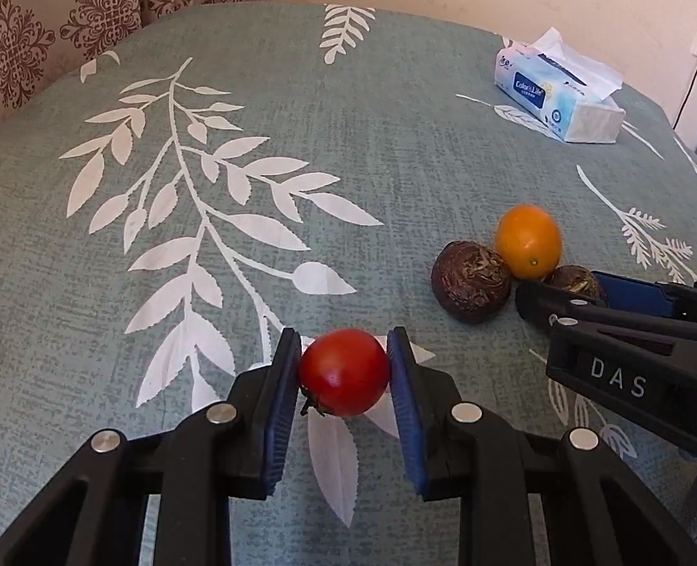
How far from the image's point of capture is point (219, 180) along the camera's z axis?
0.211 m

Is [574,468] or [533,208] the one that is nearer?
[574,468]

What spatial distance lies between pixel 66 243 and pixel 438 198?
211 millimetres

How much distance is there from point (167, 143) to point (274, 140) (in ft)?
0.235

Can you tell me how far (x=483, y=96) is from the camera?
1.093 ft

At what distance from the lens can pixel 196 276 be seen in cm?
16.8

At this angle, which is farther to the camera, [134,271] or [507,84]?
[507,84]

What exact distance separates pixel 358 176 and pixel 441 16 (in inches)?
38.47

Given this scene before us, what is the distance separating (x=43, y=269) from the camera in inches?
5.91

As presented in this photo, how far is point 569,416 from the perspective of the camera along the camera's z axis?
144 mm

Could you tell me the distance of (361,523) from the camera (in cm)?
11.3

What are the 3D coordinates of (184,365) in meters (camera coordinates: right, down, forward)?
(-0.063, 0.033, 0.140)

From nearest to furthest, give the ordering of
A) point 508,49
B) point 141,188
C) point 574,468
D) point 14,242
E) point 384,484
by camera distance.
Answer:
point 574,468 → point 384,484 → point 14,242 → point 141,188 → point 508,49

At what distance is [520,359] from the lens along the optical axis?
16.1 cm

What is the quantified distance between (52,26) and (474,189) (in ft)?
1.662

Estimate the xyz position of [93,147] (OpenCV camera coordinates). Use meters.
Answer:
(-0.169, -0.085, 0.206)

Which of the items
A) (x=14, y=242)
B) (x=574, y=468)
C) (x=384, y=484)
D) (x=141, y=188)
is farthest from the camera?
(x=141, y=188)

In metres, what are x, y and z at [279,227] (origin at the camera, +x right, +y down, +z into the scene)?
(-0.035, -0.028, 0.194)

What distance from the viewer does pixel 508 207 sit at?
9.04 inches

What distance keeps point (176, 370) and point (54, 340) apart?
6.1 cm

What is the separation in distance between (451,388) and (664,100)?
1.551 metres

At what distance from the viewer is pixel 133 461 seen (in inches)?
2.70

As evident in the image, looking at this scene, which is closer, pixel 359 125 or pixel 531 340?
pixel 531 340
